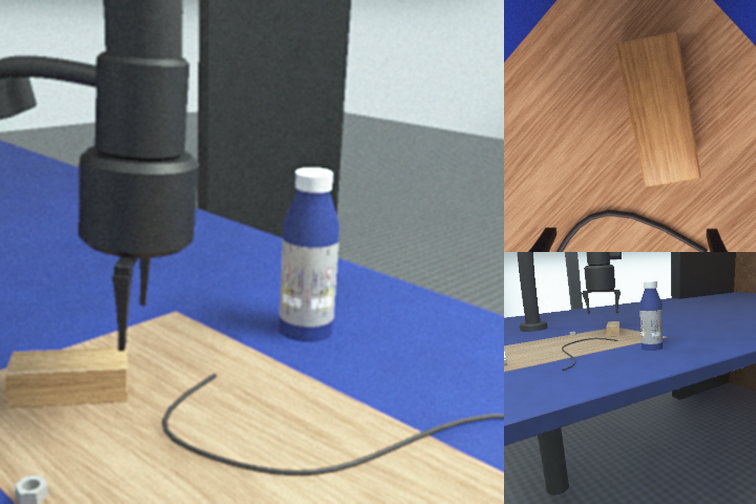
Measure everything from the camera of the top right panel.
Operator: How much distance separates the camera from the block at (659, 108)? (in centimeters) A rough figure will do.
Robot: About 17 cm.
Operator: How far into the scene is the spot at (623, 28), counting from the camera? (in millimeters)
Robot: About 193 mm.
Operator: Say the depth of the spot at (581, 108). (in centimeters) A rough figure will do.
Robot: About 21 cm.
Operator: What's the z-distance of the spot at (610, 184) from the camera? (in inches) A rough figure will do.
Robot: About 9 in.
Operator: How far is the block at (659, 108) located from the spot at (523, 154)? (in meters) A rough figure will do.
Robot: About 0.10 m.
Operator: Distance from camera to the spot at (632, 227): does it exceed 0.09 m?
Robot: Yes.
